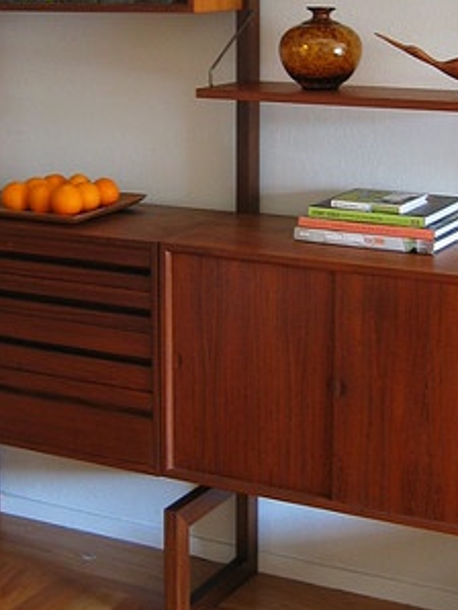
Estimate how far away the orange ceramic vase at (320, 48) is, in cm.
292.2
